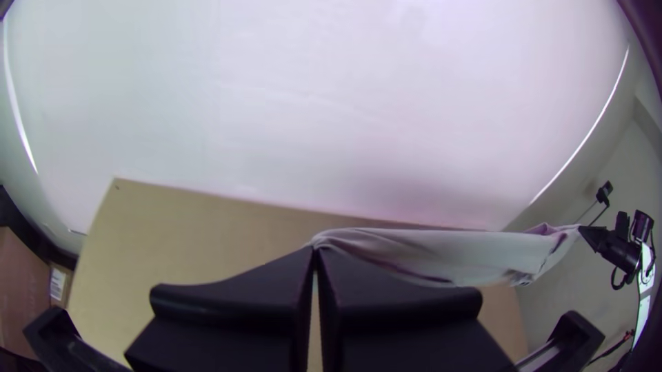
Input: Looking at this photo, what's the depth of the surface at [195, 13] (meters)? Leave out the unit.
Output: 0.221
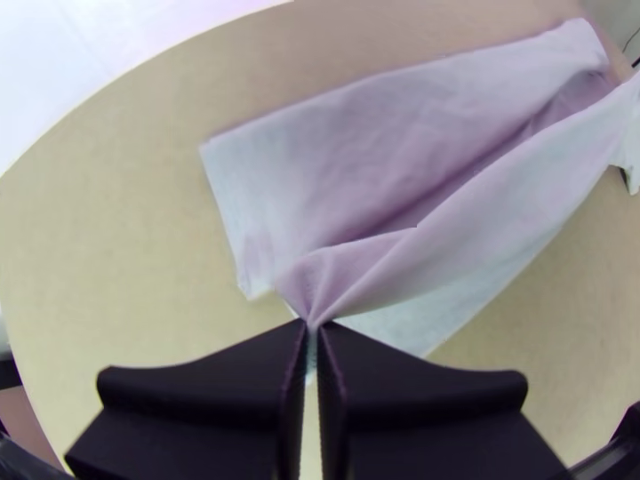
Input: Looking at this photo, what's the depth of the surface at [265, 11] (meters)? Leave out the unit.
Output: 0.268
